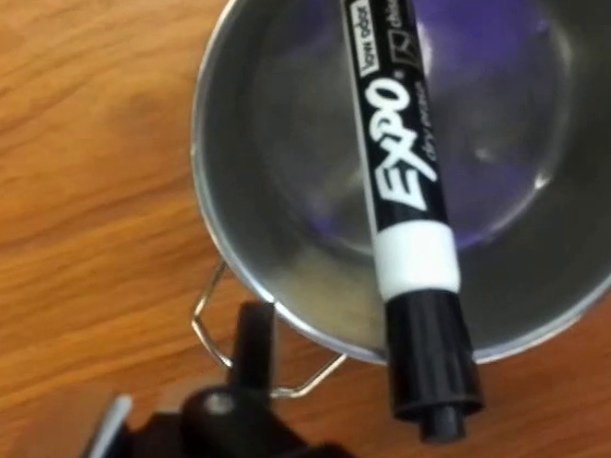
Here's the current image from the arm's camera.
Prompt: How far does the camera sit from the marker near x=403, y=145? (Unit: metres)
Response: Depth: 0.175m.

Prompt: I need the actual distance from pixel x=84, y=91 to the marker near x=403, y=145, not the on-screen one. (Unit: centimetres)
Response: roughly 10.7cm

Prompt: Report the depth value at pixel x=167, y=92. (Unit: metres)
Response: Approximately 0.234m.

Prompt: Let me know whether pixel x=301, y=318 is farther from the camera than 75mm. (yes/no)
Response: yes

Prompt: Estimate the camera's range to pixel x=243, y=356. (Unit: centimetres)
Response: Somewhere near 13.6cm.

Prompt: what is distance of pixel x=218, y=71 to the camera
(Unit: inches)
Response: It's roughly 6.7in from the lens.

